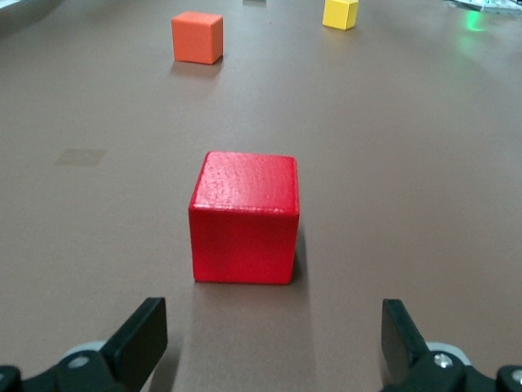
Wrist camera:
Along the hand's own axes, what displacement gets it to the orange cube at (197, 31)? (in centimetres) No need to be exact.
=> 11 centimetres left / 20 centimetres up / 28 centimetres forward
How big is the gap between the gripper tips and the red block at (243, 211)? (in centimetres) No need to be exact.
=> 5 centimetres
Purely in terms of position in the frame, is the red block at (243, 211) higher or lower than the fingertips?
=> higher
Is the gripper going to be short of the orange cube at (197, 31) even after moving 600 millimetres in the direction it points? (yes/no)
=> no
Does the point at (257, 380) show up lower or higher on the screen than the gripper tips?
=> lower
